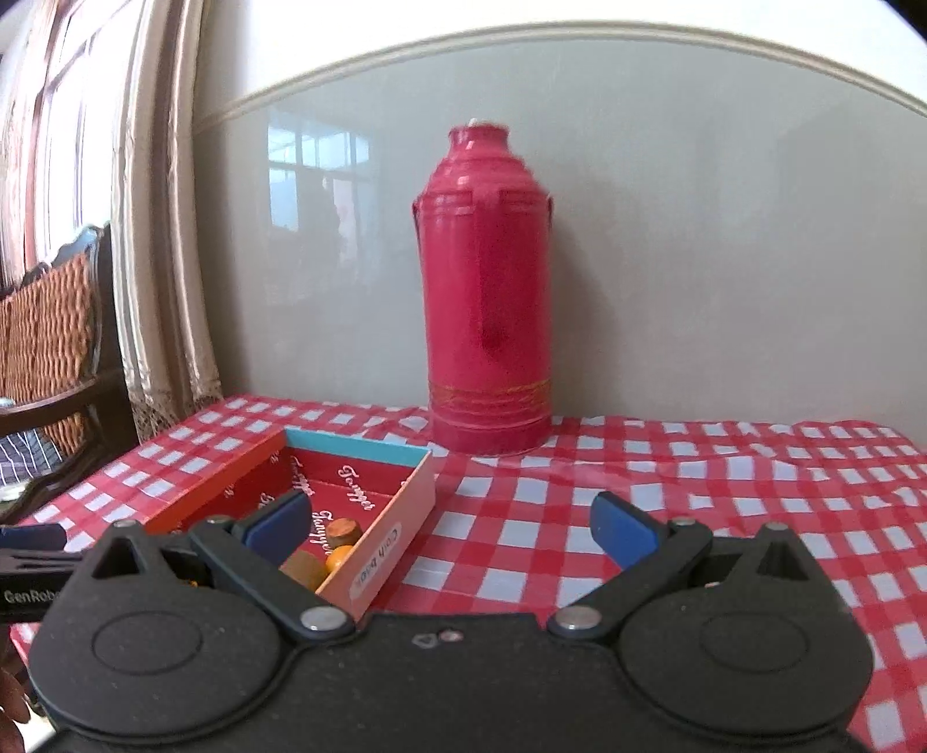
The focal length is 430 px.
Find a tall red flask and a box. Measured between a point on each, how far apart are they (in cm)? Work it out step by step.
Tall red flask: at (481, 212), depth ≈ 34.9 cm
Box: at (381, 485), depth ≈ 39.5 cm
Difference in the image plane ≈ 25.8 cm
Depth difference = 39.5 - 34.9 = 4.6 cm
Distance = √(difference in the image plane² + depth difference²) = √(25.8² + 4.6²) = 26.2 cm
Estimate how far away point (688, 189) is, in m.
0.440
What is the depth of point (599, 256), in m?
0.505
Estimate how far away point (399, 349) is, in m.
0.629
